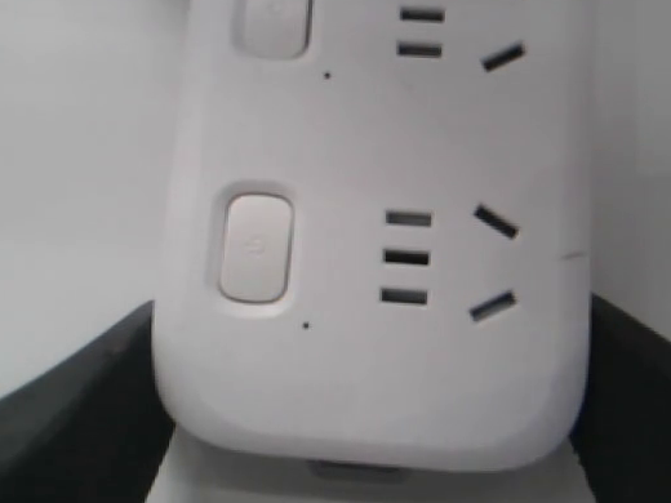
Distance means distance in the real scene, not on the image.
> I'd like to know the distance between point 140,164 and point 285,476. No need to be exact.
0.07 m
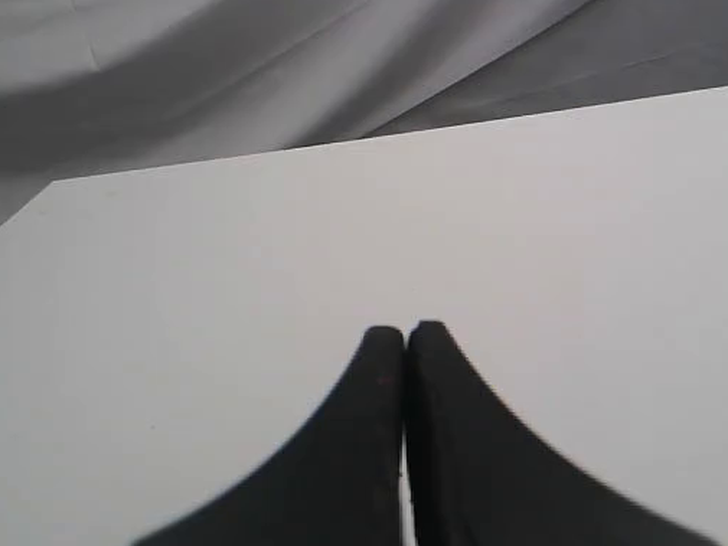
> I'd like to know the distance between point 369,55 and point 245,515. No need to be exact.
1.08 m
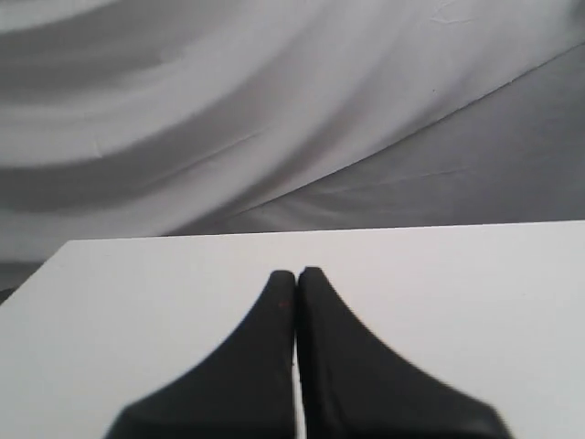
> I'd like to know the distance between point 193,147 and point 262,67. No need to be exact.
0.27 m
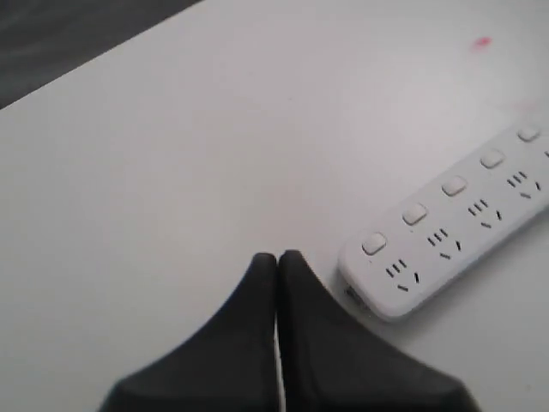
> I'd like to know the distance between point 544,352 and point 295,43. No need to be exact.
0.39 m
